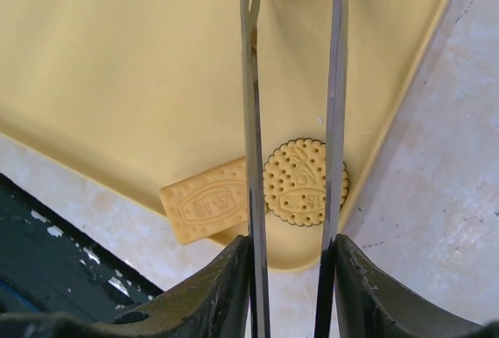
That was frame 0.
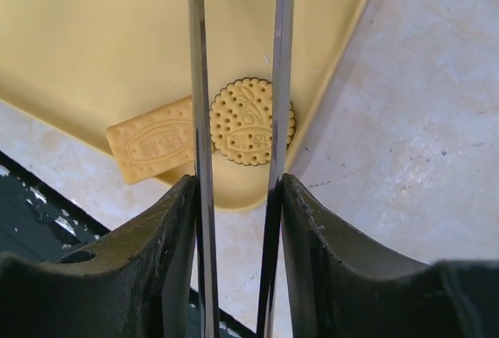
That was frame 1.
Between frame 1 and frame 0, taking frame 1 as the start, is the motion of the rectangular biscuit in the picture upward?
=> no
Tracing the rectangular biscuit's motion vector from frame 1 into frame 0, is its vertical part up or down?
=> down
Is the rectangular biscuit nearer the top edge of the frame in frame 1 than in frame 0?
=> yes
